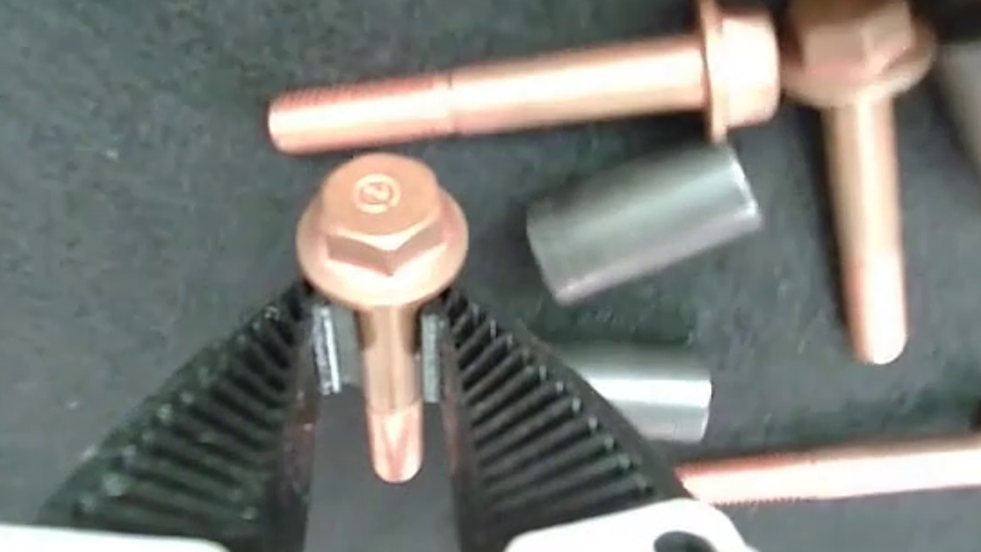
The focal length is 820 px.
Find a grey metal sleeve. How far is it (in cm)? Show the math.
Pixel: (656, 210)
Edges: (534, 256), (747, 179)
Apparent size = √((747 - 534)² + (256 - 179)²) = 226 px
Physical size ≈ 3.4 cm
Distance = focal length · physical size / apparent size = 820 · 3.4 / 226 = 12.3 cm
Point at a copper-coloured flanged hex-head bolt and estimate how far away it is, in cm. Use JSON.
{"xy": [382, 236], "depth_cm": 10.6}
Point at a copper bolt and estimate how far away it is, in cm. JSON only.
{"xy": [715, 69], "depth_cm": 10.8}
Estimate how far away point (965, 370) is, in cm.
15.0
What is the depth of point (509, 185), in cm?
13.7
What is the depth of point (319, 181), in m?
0.140
